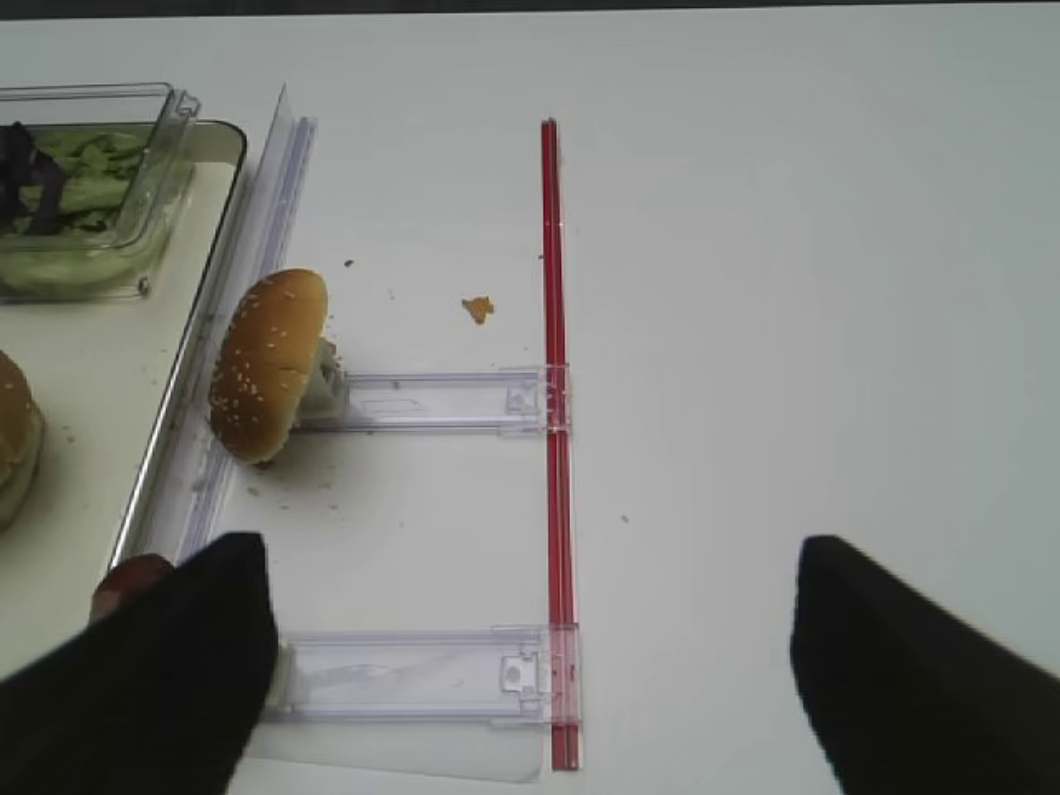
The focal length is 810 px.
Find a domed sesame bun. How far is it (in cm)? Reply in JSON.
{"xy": [262, 368], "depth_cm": 32.5}
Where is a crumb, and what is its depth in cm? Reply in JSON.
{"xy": [481, 307], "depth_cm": 44.5}
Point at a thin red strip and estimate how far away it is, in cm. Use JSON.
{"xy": [560, 562], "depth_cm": 35.5}
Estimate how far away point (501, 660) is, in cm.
33.0
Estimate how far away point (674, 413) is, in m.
0.402
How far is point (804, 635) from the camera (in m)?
0.115
